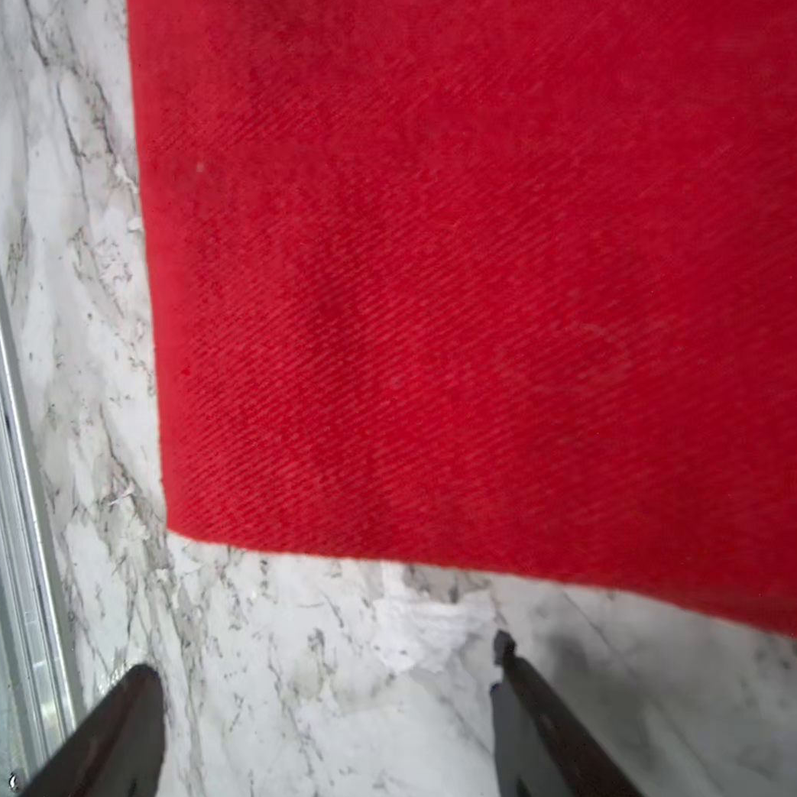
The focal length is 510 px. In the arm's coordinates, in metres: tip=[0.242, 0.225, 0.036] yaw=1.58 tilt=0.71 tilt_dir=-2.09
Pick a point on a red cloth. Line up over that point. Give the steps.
Red cloth: pixel (615, 252)
Where the gripper would land: (406, 627)
Offset right in the picture ~ 0.040 m
Offset up in the picture ~ 0.075 m
Picture right, in the arm's axes = (cos(yaw), sin(yaw)) = (cos(1.58), sin(1.58)) = (-0.009, 1.000)
Picture up, in the arm's axes = (-sin(yaw), cos(yaw)) = (-1.000, -0.009)
Move = offset right * picture right + offset up * picture up = 0.040 * (-0.009, 1.000) + 0.075 * (-1.000, -0.009) = (-0.075, 0.039) m
New position = tip + move = (0.242, 0.225) + (-0.075, 0.039) = (0.167, 0.264) m
Length of the move = sqrt((-0.075)**2 + 0.039**2) = 0.085 m
Lined up to begin with (within 0.02 m)? 0.085 >= 0.02, so no
